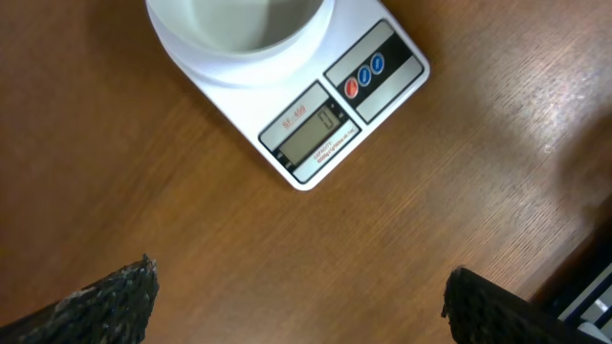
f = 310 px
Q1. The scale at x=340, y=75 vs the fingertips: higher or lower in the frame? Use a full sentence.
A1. The scale at x=340, y=75 is higher in the frame.

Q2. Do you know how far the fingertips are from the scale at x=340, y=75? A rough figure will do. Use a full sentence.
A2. From the end effector fingertips to the scale at x=340, y=75 it is 8 inches.

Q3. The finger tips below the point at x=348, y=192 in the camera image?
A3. Yes.

